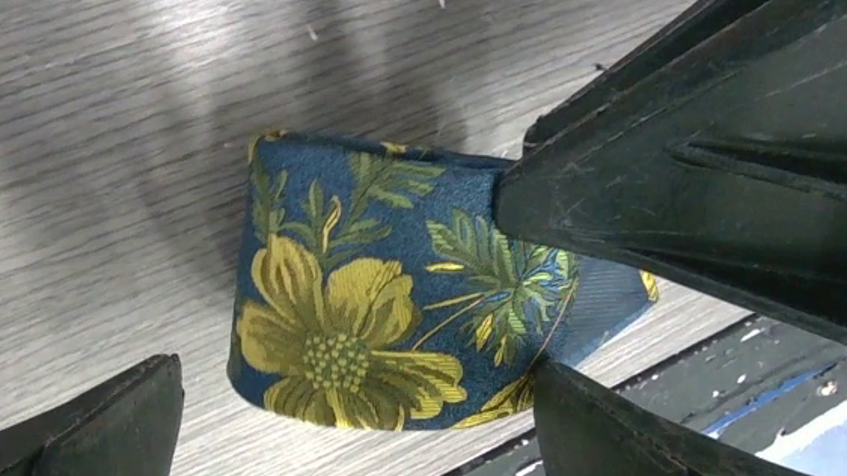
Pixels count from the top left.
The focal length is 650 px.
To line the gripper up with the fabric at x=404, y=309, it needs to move 1.0 centimeters to the right.
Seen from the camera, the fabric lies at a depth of 13.0 centimeters.
